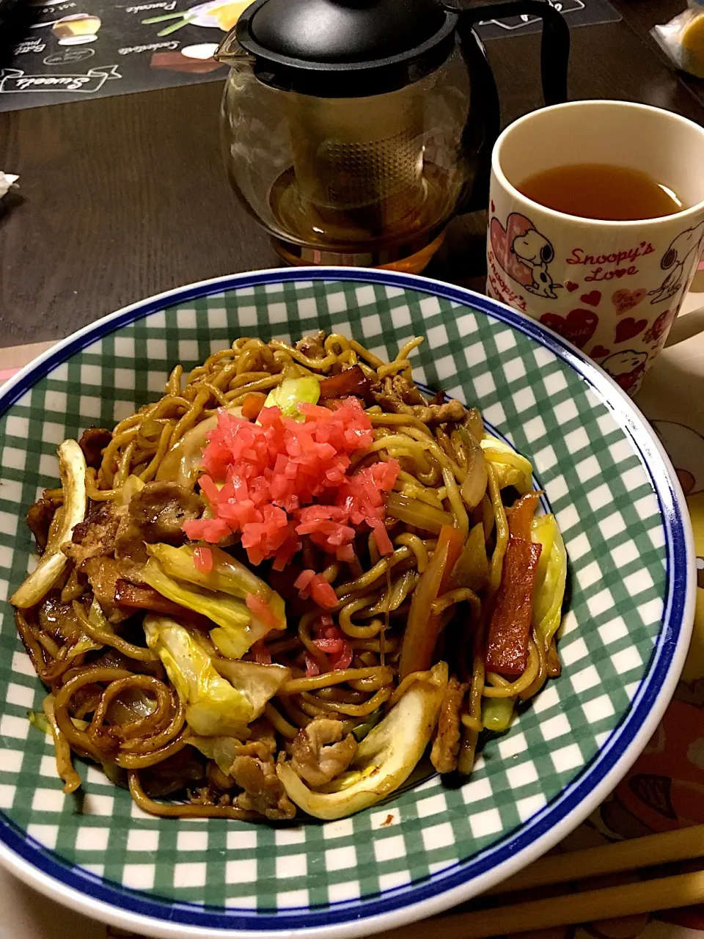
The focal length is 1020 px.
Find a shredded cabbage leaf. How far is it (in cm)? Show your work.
Pixel: (218, 576)
Endpoints: (147, 546), (282, 603)
Apparent size = sqrt((282 - 147)**2 + (603 - 546)**2) = 147 px
Real size ~ 4.9 cm
Distance from the camera = focal length * real size / apparent size = 1020 * 4.9 / 147 = 34.0 cm
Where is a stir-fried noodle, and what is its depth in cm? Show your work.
Pixel: (287, 585)
Endpoints: (27, 649), (553, 521)
Apparent size = sqrt((553 - 27)**2 + (649 - 521)**2) = 541 px
Real size ~ 18.5 cm
Distance from the camera = focal length * real size / apparent size = 1020 * 18.5 / 541 = 34.9 cm
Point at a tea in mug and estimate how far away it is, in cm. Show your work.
Pixel: (600, 191)
Endpoints: (518, 184), (687, 207)
Apparent size = sqrt((687 - 518)**2 + (207 - 184)**2) = 171 px
Real size ~ 6.7 cm
Distance from the camera = focal length * real size / apparent size = 1020 * 6.7 / 171 = 40.0 cm
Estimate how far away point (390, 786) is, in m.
0.320
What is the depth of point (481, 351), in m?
0.402
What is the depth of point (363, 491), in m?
0.349
